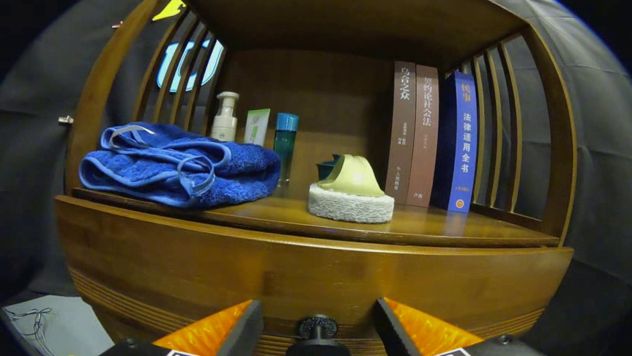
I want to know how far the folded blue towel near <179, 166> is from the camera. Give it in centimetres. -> approx. 13.7 cm
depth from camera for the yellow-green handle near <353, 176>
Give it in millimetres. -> approx. 190 mm
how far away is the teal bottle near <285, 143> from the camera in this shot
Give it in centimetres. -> approx. 39.8 cm
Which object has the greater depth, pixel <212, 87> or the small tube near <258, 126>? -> pixel <212, 87>
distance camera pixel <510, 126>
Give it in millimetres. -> approx. 265 mm
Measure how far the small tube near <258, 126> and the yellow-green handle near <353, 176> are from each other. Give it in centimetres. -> approx. 26.5 cm
